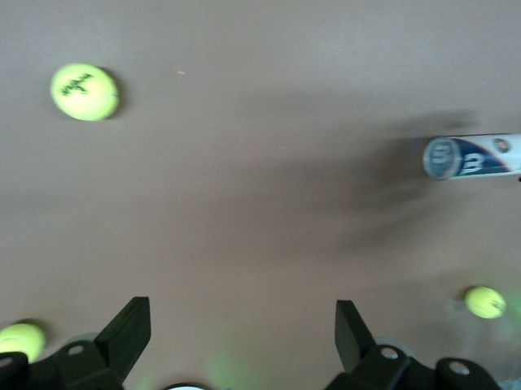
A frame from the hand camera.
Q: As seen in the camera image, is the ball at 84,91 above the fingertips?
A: Yes.
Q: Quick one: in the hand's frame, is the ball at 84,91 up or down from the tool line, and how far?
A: Up: 17.1 centimetres.
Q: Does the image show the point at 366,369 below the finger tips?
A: Yes.
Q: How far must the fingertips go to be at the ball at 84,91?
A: Roughly 34.7 centimetres.
